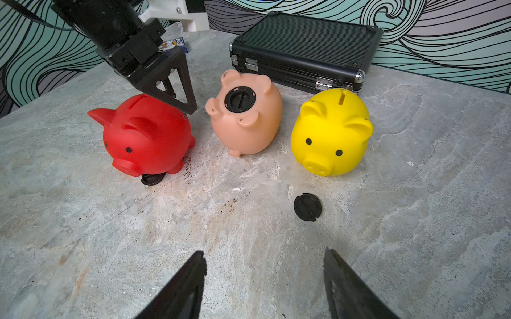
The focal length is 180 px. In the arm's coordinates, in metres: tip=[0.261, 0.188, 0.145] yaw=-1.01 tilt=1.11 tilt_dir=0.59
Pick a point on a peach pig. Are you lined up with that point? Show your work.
Peach pig: at (249, 129)
Going straight down, the gripper lands at: (265, 283)
Gap right in the image ≈ -0.019 m
Gap up in the image ≈ 0.154 m
Image right, in the arm's axes = (cos(yaw), sin(yaw)) = (cos(-1.01), sin(-1.01)) = (0.532, -0.847)
Image up, in the arm's axes = (-sin(yaw), cos(yaw)) = (0.847, 0.532)
Move = gap right * image right + gap up * image up = -0.019 * (0.532, -0.847) + 0.154 * (0.847, 0.532) = (0.120, 0.098) m
Target = tip + move = (0.261, 0.188) + (0.120, 0.098) = (0.381, 0.286) m
Distance to move = sqrt(0.120^2 + 0.098^2) = 0.155 m
Lined up (within 0.02 m)? 0.155 >= 0.02, so no
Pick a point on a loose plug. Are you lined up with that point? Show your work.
Loose plug: at (307, 206)
Going straight down, the gripper lands at: (265, 283)
Gap right in the image ≈ 0.060 m
Gap up in the image ≈ 0.085 m
Image right, in the arm's axes = (cos(yaw), sin(yaw)) = (cos(-1.01), sin(-1.01)) = (0.532, -0.847)
Image up, in the arm's axes = (-sin(yaw), cos(yaw)) = (0.847, 0.532)
Move = gap right * image right + gap up * image up = 0.060 * (0.532, -0.847) + 0.085 * (0.847, 0.532) = (0.104, -0.006) m
Target = tip + move = (0.261, 0.188) + (0.104, -0.006) = (0.365, 0.182) m
Distance to move = sqrt(0.104^2 + (-0.006)^2) = 0.104 m
Lined up (within 0.02 m)? 0.104 >= 0.02, so no
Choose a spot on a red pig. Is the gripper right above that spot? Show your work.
Red pig: at (144, 132)
Going straight down, the gripper lands at: (265, 283)
Gap right in the image ≈ -0.154 m
Gap up in the image ≈ 0.145 m
Image right, in the arm's axes = (cos(yaw), sin(yaw)) = (cos(-1.01), sin(-1.01)) = (0.532, -0.847)
Image up, in the arm's axes = (-sin(yaw), cos(yaw)) = (0.847, 0.532)
Move = gap right * image right + gap up * image up = -0.154 * (0.532, -0.847) + 0.145 * (0.847, 0.532) = (0.041, 0.208) m
Target = tip + move = (0.261, 0.188) + (0.041, 0.208) = (0.302, 0.396) m
Distance to move = sqrt(0.041^2 + 0.208^2) = 0.212 m
Lined up (within 0.02 m)? 0.212 >= 0.02, so no
